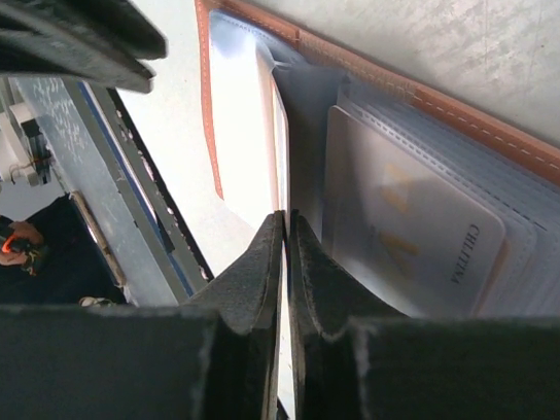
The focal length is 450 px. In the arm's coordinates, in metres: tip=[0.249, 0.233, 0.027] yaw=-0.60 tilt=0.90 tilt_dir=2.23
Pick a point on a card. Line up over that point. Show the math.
Card: pixel (279, 158)
Spot straight below the gripper: (326, 200)
Gap right in the image ≈ -0.007 m
Gap up in the image ≈ 0.022 m
Image right, in the arm's axes = (cos(yaw), sin(yaw)) = (cos(-0.60), sin(-0.60)) = (0.825, -0.565)
Image up, in the arm's axes = (-sin(yaw), cos(yaw)) = (0.565, 0.825)
Move = gap right · image right + gap up · image up = -0.007 · (0.825, -0.565) + 0.022 · (0.565, 0.825) = (0.007, 0.022) m
Target = tip + move = (0.249, 0.233) + (0.007, 0.022) = (0.256, 0.255) m
Length of the move = √(0.007² + 0.022²) = 0.023 m
Lined up before moving (within 0.02 m)? 0.023 ≥ 0.02, so no
